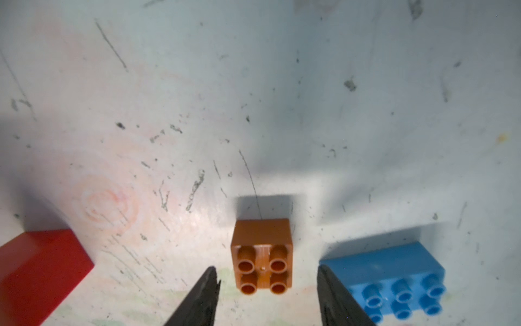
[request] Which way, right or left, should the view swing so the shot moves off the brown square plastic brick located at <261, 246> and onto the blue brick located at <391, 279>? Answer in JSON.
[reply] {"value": "right"}
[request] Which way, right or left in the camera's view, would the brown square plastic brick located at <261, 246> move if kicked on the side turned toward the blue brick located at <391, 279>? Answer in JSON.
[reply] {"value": "left"}
